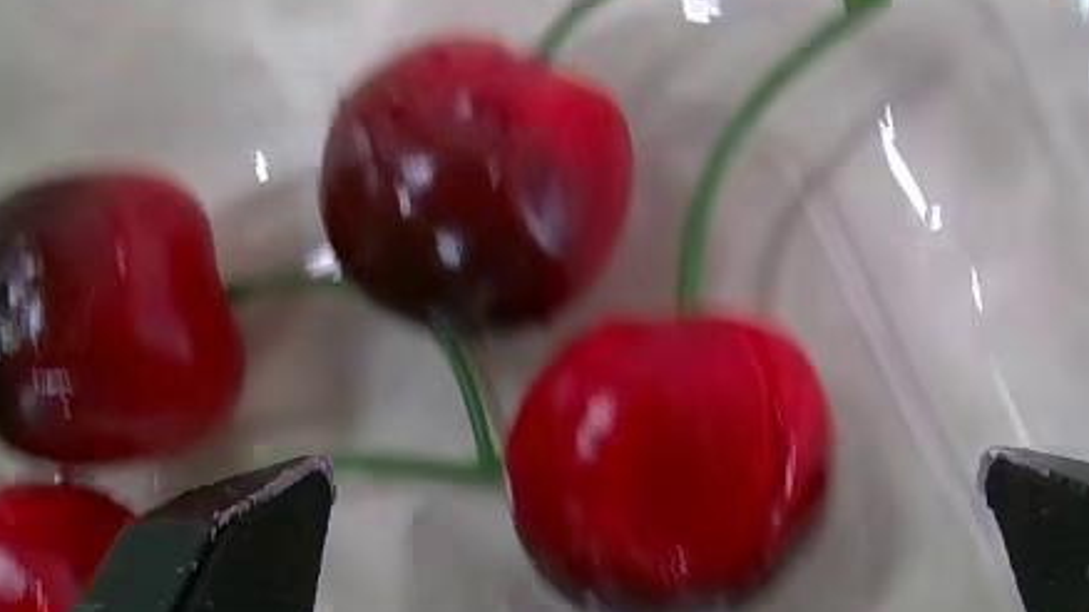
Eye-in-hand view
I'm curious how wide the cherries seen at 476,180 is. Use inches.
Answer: 1.2 inches.
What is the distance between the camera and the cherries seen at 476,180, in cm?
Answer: 9.4 centimetres.
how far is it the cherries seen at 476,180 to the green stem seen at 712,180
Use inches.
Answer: 1.2 inches.
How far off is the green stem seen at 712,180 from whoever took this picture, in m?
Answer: 0.109 metres.
